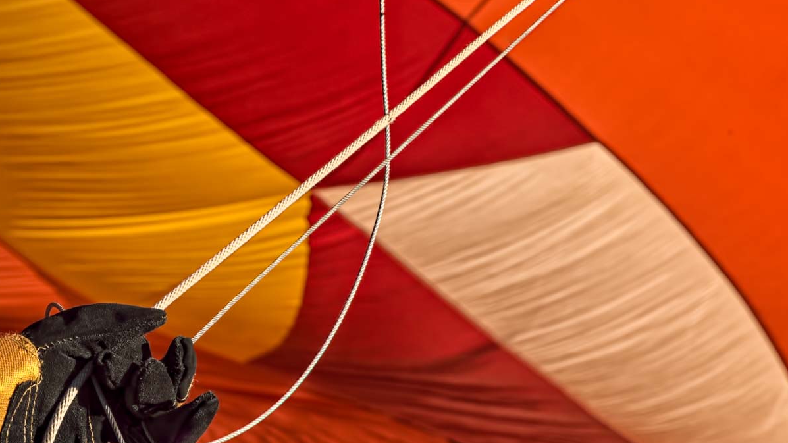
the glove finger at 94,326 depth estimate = 86.4 centimeters
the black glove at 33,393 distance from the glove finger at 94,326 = 5.4 centimeters
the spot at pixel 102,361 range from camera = 86.6 centimeters
